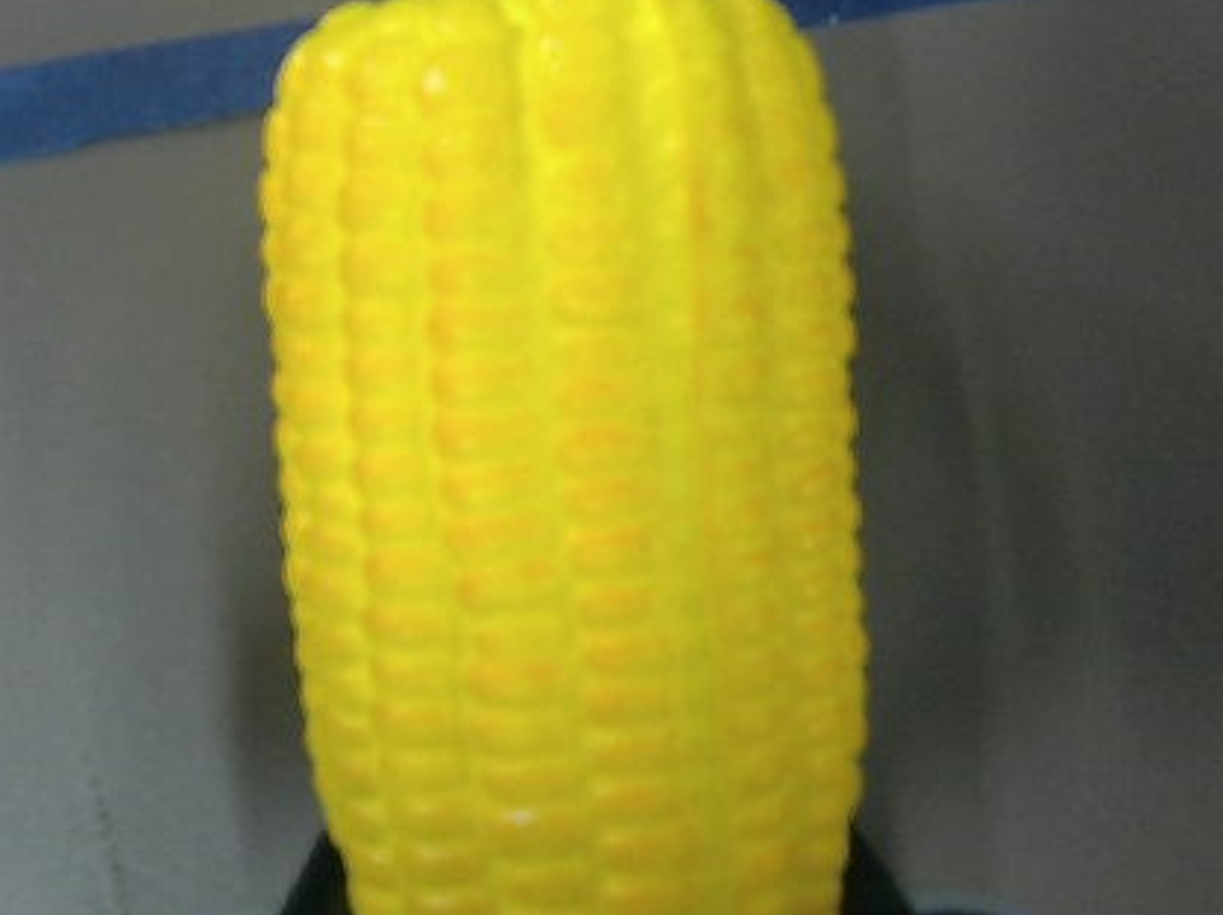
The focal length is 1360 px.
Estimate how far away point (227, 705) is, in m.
0.147
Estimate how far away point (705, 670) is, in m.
0.105
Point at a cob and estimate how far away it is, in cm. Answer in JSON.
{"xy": [561, 514], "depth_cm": 10.3}
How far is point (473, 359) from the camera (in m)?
0.103
